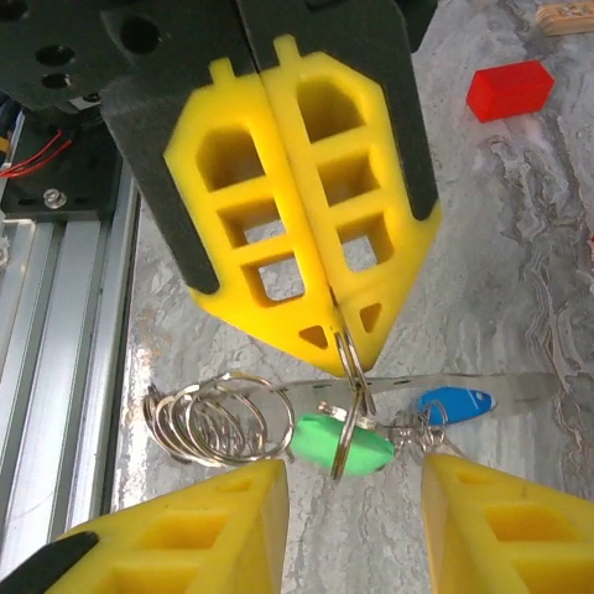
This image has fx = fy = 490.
Question: Someone told to hand over the right one of the thin metal strip near <510, 390> and the aluminium rail near <40, 371>, as seen in this photo, gives the thin metal strip near <510, 390>. Was that wrong?
(a) yes (b) no
Answer: b

Question: With a barrier placed midway between the aluminium rail near <40, 371> and the blue key near <457, 404>, which side of it in the image, right or left, would the arm reach to grab the aluminium rail near <40, 371>?
(a) left (b) right
Answer: a

